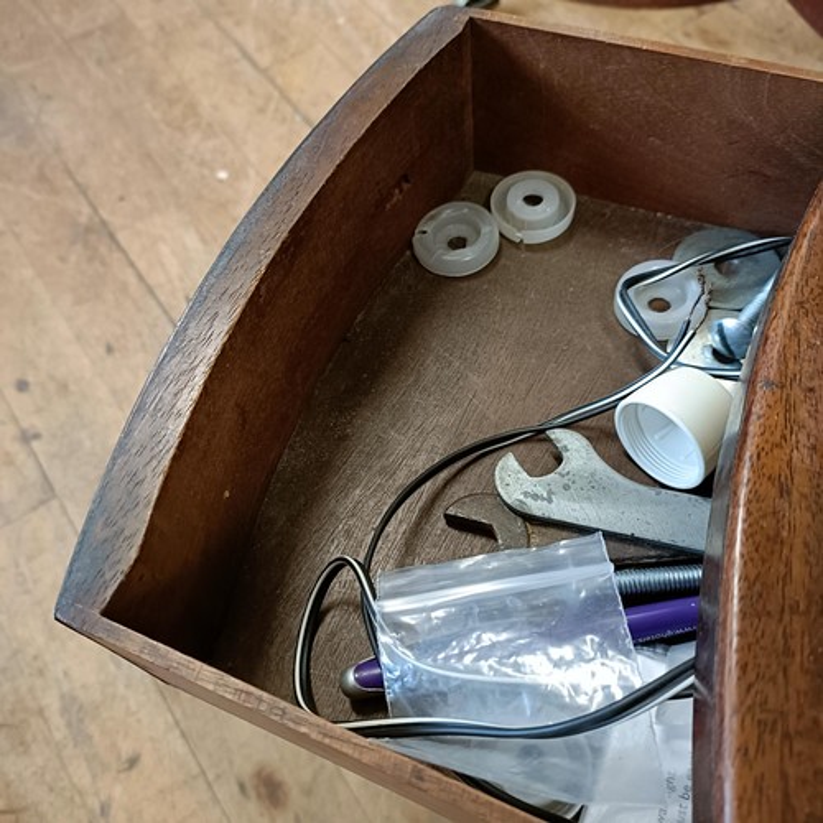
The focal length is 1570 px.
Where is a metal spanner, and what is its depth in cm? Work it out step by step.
Pixel: (601, 497)
Endpoints: (496, 468), (706, 527)
Apparent size = √((706 - 496)² + (527 - 468)²) = 218 px
Actual size ≈ 7.3 cm
Distance = focal length × actual size / apparent size = 1570 × 7.3 / 218 = 52.6 cm
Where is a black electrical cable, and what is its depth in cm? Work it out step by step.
Pixel: (423, 479)
Endpoints: (295, 657), (687, 321)
Apparent size = √((687 - 295)² + (657 - 321)²) = 516 px
Actual size ≈ 16.9 cm
Distance = focal length × actual size / apparent size = 1570 × 16.9 / 516 = 51.4 cm
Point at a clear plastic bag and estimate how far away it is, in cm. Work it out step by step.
Pixel: (519, 670)
Endpoints: (390, 571), (660, 792)
Apparent size = √((660 - 390)² + (792 - 571)²) = 349 px
Actual size ≈ 11.0 cm
Distance = focal length × actual size / apparent size = 1570 × 11.0 / 349 = 49.5 cm
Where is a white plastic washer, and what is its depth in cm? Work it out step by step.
Pixel: (660, 300)
Endpoints: (614, 310), (702, 290)
Apparent size = √((702 - 614)² + (310 - 290)²) = 90 px
Actual size ≈ 3.3 cm
Distance = focal length × actual size / apparent size = 1570 × 3.3 / 90 = 57.6 cm
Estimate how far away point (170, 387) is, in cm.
48.9
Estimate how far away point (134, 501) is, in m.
0.474
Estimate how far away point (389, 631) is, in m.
0.503
